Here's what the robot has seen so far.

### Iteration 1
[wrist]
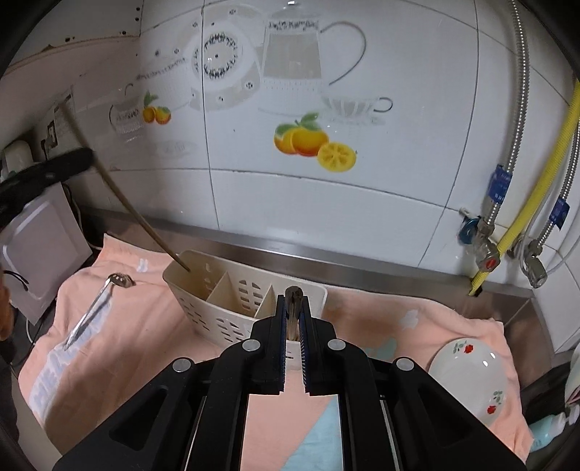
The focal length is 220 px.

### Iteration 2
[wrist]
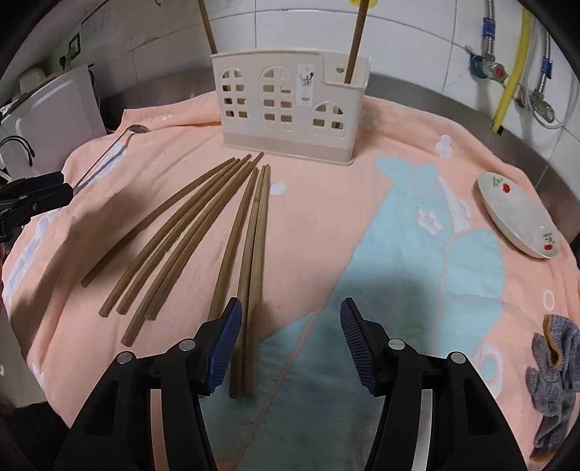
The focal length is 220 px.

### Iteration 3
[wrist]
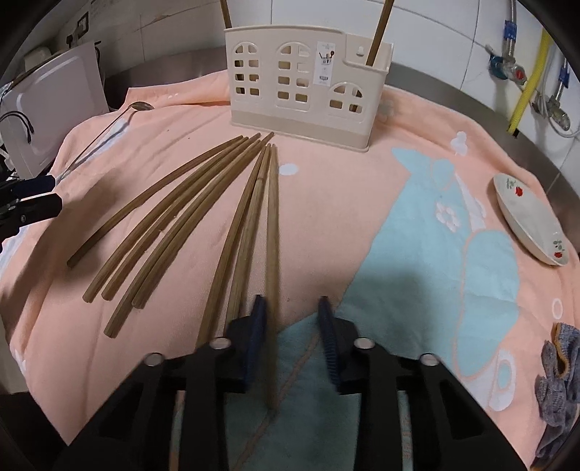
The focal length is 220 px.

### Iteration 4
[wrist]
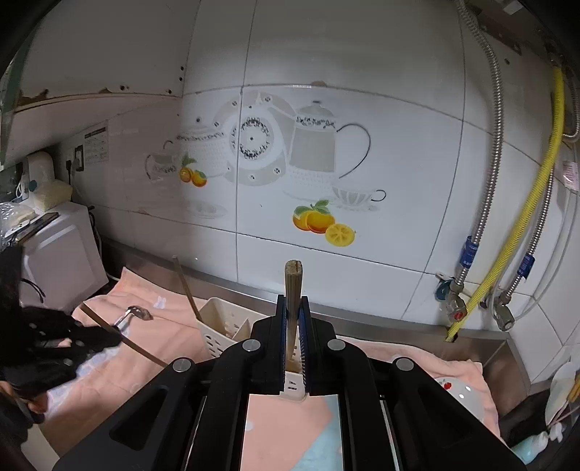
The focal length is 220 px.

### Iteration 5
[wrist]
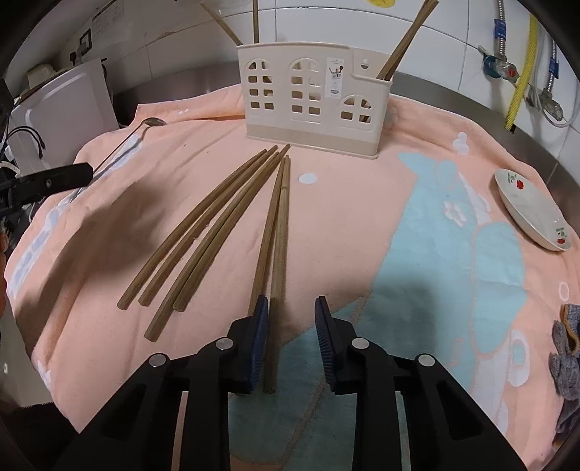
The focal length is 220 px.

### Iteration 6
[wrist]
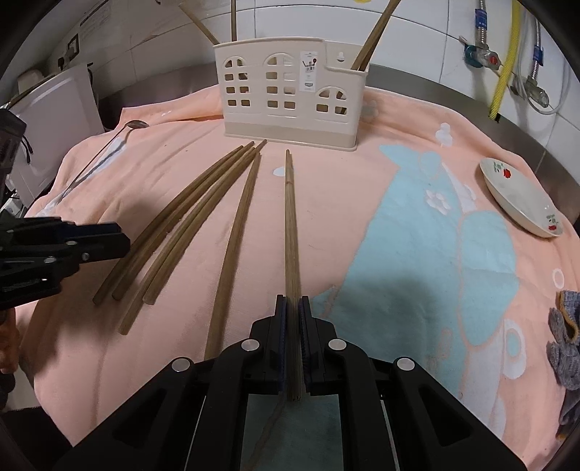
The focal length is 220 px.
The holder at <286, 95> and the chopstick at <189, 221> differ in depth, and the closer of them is the chopstick.
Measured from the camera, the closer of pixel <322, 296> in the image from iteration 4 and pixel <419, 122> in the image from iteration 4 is pixel <419, 122> in the image from iteration 4.
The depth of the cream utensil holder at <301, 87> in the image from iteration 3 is 20.0 cm.
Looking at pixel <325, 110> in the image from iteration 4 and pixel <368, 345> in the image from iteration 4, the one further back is pixel <368, 345> in the image from iteration 4.
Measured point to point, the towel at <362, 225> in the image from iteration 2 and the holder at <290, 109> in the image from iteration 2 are 15.8 cm apart.
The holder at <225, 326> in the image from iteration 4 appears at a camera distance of 36.5 cm.
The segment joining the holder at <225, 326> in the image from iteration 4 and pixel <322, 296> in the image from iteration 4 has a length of 18.3 cm.
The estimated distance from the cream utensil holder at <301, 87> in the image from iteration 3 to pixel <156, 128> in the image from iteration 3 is 23.5 cm.
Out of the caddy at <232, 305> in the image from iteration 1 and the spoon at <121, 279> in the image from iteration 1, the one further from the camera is the spoon.
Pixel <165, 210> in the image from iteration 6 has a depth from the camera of 18.2 cm.
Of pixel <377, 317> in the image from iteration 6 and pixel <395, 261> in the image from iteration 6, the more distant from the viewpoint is pixel <395, 261> in the image from iteration 6.
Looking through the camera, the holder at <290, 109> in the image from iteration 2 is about 22.6 cm away.
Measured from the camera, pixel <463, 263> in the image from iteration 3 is 15.2 cm away.
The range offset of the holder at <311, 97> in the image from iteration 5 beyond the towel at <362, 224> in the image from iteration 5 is 3.5 cm.
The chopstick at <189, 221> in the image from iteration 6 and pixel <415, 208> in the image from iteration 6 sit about 20.9 cm from each other.
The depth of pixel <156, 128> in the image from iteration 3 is 27.2 cm.
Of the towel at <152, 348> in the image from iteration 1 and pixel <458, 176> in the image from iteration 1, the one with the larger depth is the towel at <152, 348> in the image from iteration 1.
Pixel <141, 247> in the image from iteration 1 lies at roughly 42.2 cm from the camera.
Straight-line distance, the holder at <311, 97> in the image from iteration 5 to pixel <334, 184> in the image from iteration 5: 11.3 cm.
